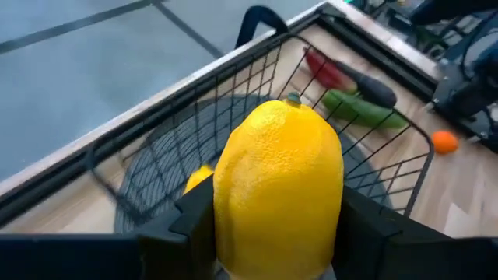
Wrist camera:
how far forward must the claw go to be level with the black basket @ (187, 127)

23.9cm

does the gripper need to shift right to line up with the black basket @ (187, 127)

No

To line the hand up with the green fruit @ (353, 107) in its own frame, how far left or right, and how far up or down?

Right 15.9cm, down 3.3cm

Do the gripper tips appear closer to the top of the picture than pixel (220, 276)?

Yes

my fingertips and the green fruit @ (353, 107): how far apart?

35.5cm

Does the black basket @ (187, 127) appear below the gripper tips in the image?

No

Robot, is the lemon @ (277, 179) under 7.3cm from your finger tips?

Yes

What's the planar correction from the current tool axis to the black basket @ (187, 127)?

Left 9.8cm, down 4.6cm

